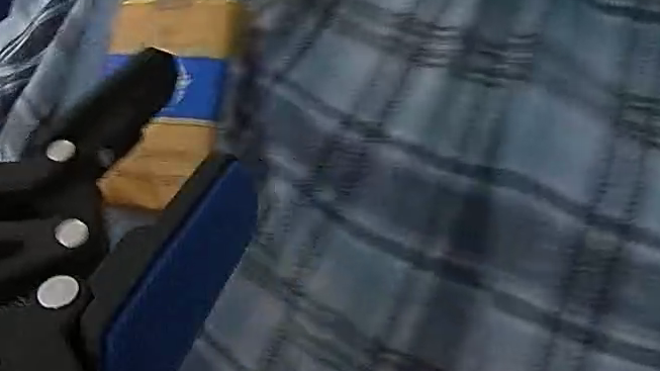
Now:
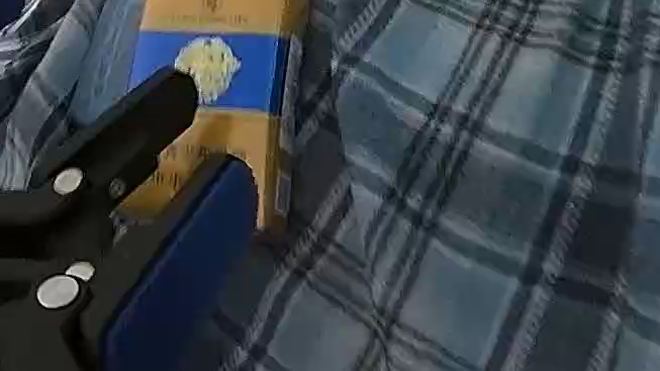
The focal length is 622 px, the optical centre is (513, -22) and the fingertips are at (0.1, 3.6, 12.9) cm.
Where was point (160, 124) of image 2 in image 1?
[144, 100]
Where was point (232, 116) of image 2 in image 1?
[182, 123]
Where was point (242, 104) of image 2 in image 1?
[190, 114]
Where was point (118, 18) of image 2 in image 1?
[94, 46]
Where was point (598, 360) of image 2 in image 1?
[469, 332]
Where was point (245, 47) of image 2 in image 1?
[194, 67]
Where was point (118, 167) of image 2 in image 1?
[106, 138]
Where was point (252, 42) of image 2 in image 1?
[200, 64]
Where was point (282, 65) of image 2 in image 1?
[223, 82]
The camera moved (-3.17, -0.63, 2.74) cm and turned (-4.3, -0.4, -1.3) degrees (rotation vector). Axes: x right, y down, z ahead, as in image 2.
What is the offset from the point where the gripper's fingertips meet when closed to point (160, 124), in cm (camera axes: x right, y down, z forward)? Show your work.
Same point in image 1: (144, 100)
Lens distortion: too large to triangulate
Depth by eye ≈ 12.7 cm
Right of the camera ≈ -8.4 cm
Down from the camera ≈ 3.5 cm
Offset = (right, down, depth) − fingertips = (-8.4, 3.5, 12.7) − (0.1, 3.6, 12.9) = (-8.5, -0.1, -0.2) cm
Between the fingers? no
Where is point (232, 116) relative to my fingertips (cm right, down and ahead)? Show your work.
Same point in image 1: (182, 123)
Lens distortion: too large to triangulate
Depth by eye ≈ 15.1 cm
Right of the camera ≈ -7.5 cm
Down from the camera ≈ 3.7 cm
Offset = (right, down, depth) − fingertips = (-7.5, 3.7, 15.1) − (0.1, 3.6, 12.9) = (-7.6, 0.1, 2.2) cm
Between the fingers? no
